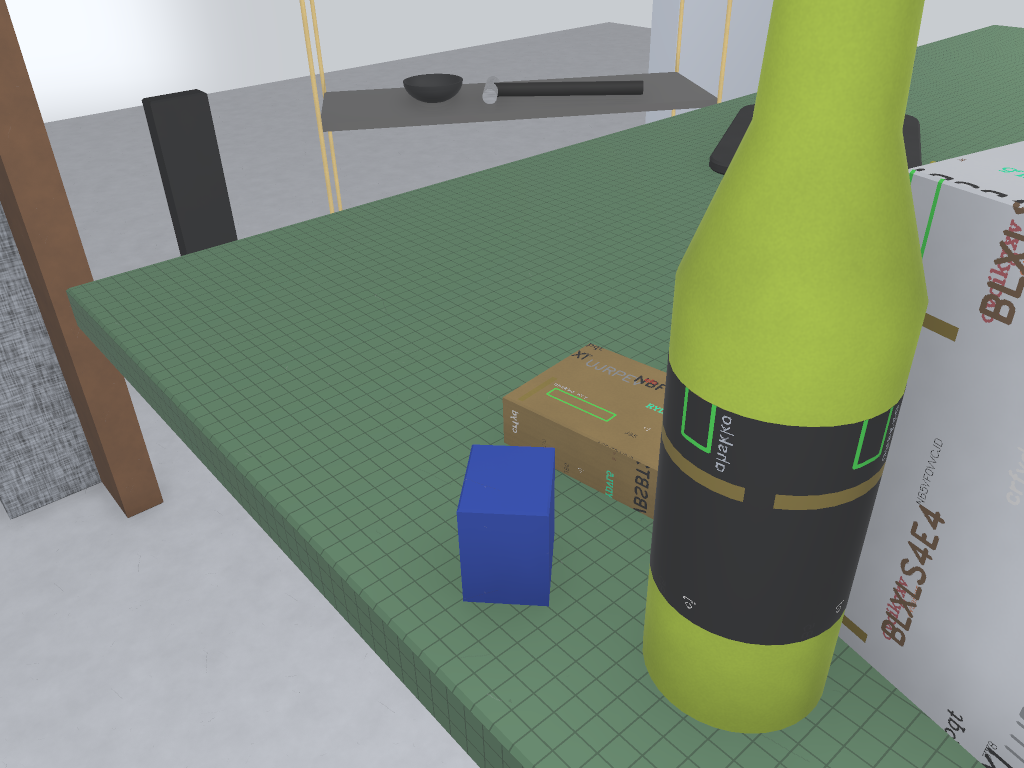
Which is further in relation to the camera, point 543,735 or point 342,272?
point 342,272

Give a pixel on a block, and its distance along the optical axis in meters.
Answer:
[507,525], 0.282 meters

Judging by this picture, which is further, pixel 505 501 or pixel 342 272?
pixel 342 272

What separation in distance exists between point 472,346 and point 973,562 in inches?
11.34

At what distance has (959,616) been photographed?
237 millimetres

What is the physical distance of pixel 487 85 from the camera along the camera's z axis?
1548 millimetres

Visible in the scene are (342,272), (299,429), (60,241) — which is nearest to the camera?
(299,429)

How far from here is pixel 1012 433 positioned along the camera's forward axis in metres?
0.207

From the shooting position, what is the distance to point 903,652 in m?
0.261

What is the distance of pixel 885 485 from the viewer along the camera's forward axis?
249 mm

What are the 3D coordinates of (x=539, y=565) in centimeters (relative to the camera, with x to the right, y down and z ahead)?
(1.0, 6.3, 29.0)

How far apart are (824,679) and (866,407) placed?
0.109m

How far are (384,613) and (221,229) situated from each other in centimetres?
195.1

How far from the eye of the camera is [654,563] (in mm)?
254

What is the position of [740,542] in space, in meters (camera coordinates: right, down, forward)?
(0.060, 0.041, 0.218)

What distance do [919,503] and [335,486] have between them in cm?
23.0

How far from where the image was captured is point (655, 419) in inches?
13.93

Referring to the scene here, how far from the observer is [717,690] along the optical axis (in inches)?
9.81
